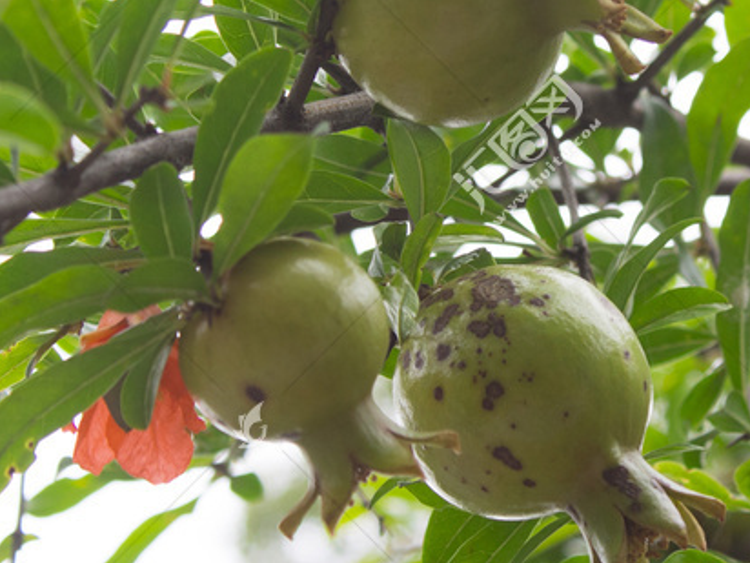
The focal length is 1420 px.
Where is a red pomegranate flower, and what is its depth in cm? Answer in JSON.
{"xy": [155, 438], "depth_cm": 33.0}
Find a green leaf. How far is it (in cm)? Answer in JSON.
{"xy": [77, 301], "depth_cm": 28.6}
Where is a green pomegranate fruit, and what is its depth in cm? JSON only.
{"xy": [545, 416], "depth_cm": 30.4}
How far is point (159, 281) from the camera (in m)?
0.283
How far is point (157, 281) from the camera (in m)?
0.283
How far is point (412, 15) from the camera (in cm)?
30.6
